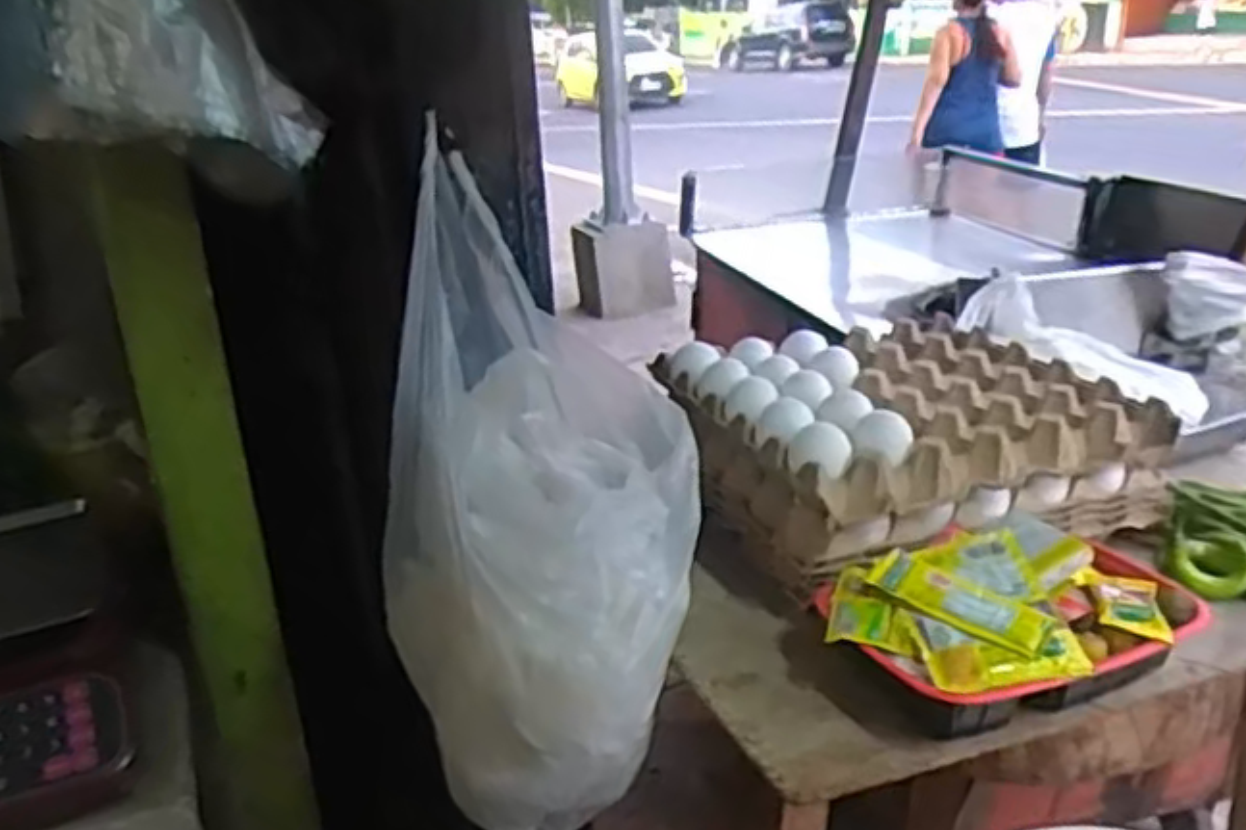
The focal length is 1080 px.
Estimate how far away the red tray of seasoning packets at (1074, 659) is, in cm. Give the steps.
Edge pixels: (814, 592), (1207, 617)
Real span ≈ 24.0 cm
Span in the image = sqrt((1207 - 814)^2 + (617 - 592)^2) = 394 px
Depth = focal length * real span / span in the image = 1080 * 24.0 / 394 = 65.8 cm
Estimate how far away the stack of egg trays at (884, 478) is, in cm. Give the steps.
Edge pixels: (700, 472), (1179, 430)
Real span ≈ 37.7 cm
Span in the image = sqrt((1179 - 700)^2 + (472 - 430)^2) = 481 px
Depth = focal length * real span / span in the image = 1080 * 37.7 / 481 = 84.6 cm
